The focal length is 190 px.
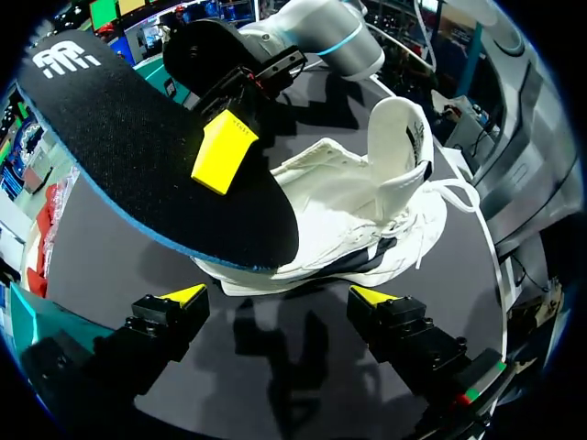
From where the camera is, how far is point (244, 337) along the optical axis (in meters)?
0.171

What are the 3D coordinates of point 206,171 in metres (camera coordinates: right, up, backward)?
(-0.038, 0.023, -0.086)

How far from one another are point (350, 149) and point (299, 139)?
8.9 centimetres

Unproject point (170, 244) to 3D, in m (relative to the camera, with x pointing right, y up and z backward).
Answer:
(-0.045, -0.010, -0.065)

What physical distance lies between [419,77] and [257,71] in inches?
127.30

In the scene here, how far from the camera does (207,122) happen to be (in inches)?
3.74

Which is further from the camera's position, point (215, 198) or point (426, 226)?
point (426, 226)

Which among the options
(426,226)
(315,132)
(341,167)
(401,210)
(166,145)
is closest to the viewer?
(166,145)

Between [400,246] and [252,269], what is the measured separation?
5.49 inches

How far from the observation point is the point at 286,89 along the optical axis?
0.417m

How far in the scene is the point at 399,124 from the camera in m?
0.088

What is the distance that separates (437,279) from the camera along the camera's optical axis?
0.193 metres

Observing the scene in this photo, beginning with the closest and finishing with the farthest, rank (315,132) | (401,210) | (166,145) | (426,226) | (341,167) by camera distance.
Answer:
(166,145) → (401,210) → (341,167) → (426,226) → (315,132)

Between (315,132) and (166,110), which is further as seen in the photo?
(315,132)

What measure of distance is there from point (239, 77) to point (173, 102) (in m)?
0.055

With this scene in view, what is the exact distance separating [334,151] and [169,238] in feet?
0.372

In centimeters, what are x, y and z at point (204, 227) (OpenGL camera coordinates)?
(-3.6, -0.4, -8.1)

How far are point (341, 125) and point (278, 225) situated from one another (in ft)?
0.986

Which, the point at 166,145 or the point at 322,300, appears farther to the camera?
the point at 322,300

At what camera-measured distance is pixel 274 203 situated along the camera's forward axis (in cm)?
13.5

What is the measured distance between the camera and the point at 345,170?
144 millimetres

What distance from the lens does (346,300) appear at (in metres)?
0.190

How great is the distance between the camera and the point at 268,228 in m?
0.119
